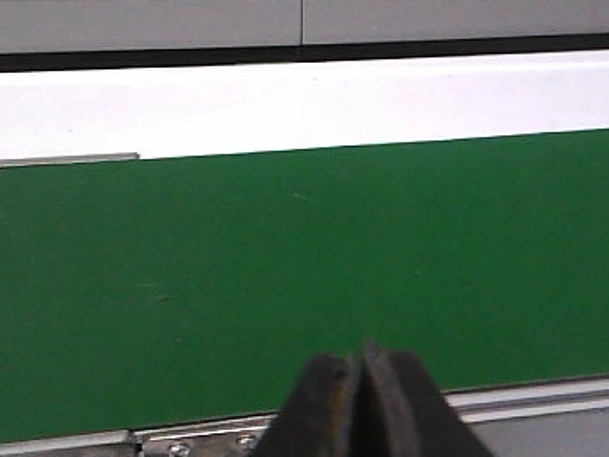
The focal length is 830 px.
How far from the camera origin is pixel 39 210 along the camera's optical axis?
1.250 feet

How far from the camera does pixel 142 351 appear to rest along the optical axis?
0.327m

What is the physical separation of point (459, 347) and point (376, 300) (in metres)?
0.040

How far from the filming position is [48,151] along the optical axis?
0.516 metres

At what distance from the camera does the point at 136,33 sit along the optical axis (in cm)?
57.3

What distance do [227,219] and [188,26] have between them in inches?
9.46

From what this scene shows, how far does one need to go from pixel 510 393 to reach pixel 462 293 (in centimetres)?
4.9

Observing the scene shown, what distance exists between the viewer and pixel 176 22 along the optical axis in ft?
1.871

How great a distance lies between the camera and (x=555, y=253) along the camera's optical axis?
0.366 m

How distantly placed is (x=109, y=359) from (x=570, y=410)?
18.3 cm

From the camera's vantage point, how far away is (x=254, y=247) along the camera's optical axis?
367 millimetres

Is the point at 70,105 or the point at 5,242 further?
the point at 70,105

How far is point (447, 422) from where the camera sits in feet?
0.297

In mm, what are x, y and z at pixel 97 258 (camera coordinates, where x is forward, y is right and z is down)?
(362, -88, 13)

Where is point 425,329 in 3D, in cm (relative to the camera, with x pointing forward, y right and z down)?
(33.6, 4.9, 4.1)

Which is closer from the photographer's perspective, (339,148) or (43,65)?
(339,148)

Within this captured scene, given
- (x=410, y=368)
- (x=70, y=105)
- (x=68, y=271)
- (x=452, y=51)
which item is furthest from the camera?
(x=452, y=51)

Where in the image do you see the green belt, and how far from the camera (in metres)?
[405,254], 0.365 metres
